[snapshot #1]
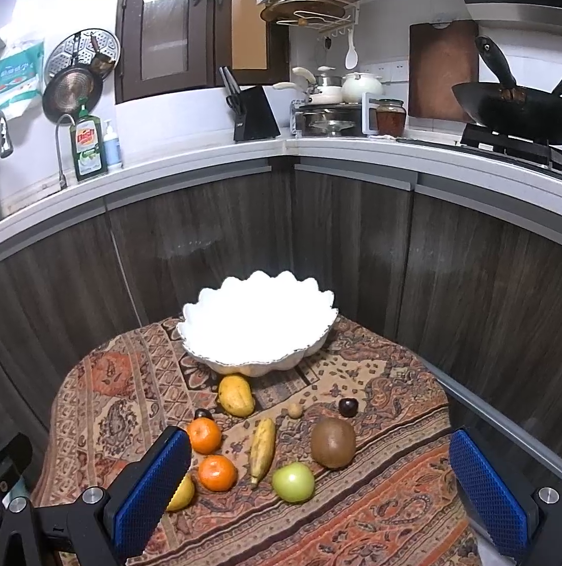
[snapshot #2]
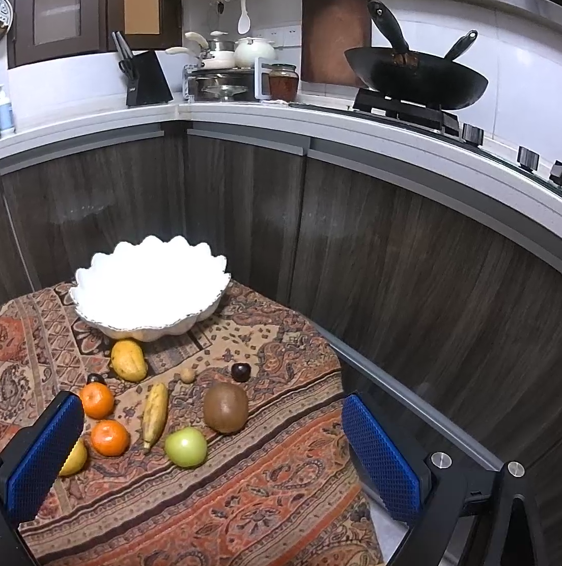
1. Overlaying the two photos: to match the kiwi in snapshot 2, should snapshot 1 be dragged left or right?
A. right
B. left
B.
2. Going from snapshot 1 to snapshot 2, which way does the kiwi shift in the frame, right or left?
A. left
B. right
A.
